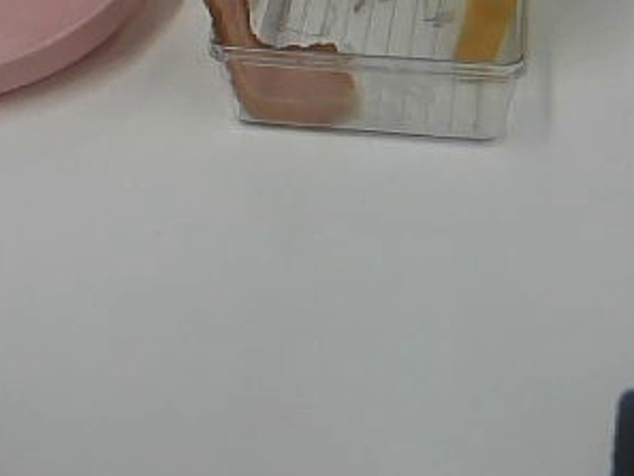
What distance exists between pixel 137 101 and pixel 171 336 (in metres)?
0.13

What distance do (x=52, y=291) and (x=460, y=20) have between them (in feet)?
0.69

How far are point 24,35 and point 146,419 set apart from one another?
223 mm

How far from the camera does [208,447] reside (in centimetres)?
38.3

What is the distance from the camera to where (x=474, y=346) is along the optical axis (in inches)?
15.94

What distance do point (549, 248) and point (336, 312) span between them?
0.296 ft

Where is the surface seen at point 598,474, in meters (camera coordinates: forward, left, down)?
(0.371, -0.096, 0.080)

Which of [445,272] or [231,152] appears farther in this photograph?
[231,152]

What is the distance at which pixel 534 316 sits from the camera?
1.351 feet

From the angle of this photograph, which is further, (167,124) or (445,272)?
(167,124)

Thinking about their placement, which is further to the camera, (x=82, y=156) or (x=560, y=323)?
(x=82, y=156)

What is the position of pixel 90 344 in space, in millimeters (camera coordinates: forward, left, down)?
(412, 88, 41)

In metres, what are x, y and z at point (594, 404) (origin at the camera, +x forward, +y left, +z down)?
(0.388, -0.099, 0.059)

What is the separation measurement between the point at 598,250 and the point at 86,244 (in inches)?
8.21

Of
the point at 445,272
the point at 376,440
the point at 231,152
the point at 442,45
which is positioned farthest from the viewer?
the point at 442,45

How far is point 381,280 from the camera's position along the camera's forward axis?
425 mm

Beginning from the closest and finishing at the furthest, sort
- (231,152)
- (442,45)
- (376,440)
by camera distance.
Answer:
(376,440)
(231,152)
(442,45)

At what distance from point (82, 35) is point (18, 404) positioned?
0.591 feet

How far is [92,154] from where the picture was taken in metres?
0.47

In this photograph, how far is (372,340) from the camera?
0.41 metres

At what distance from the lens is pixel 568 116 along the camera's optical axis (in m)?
0.48

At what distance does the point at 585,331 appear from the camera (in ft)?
1.33

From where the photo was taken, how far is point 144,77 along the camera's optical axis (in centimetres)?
50.3
